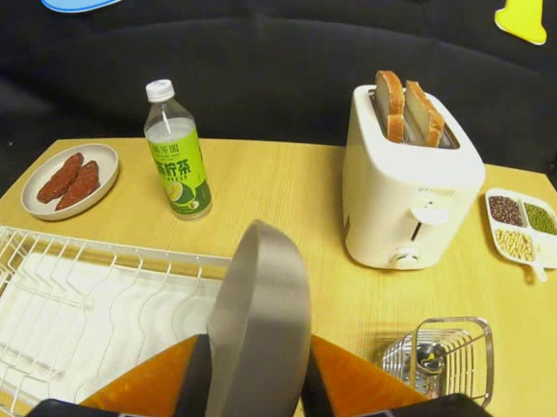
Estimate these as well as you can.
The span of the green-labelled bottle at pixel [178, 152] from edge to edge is 5.7 centimetres.
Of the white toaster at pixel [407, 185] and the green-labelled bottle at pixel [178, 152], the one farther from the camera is the green-labelled bottle.
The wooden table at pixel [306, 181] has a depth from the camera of 47.9 centimetres.
